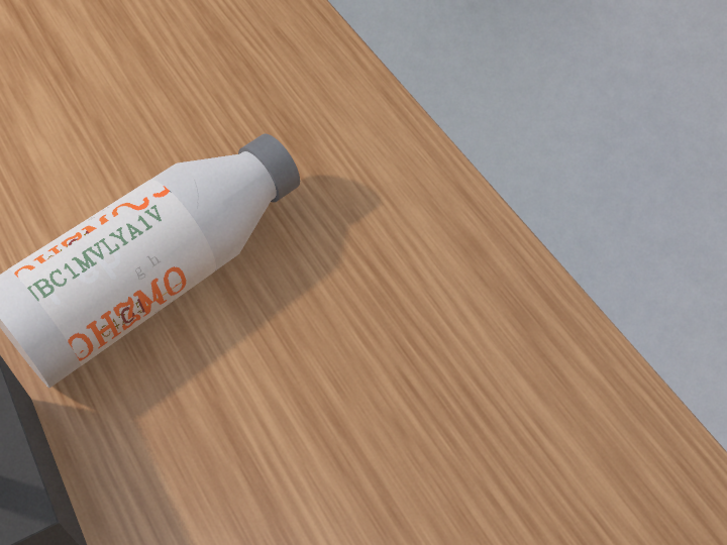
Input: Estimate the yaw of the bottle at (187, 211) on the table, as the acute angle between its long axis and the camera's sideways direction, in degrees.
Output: 43
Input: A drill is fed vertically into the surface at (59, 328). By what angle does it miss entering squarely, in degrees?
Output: 50
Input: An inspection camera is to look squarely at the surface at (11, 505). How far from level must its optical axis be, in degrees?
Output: 90
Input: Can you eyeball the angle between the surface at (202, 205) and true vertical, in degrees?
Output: 61
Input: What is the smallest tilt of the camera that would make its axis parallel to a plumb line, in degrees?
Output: 34
